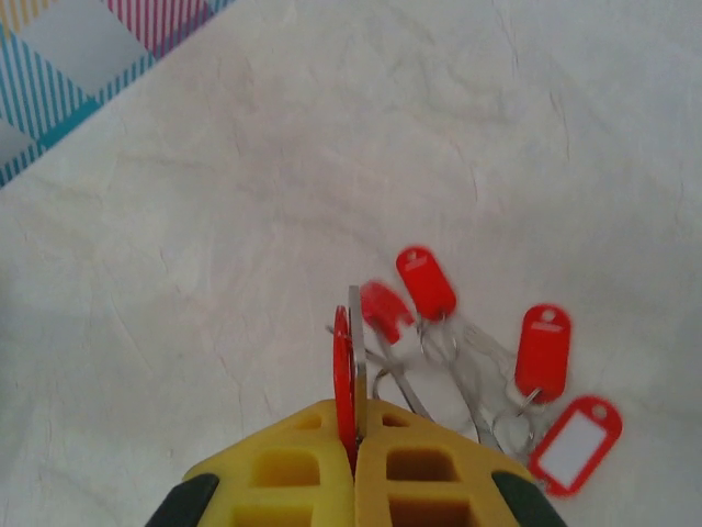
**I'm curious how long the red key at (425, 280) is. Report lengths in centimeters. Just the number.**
4.6

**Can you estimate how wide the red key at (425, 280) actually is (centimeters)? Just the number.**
2.1

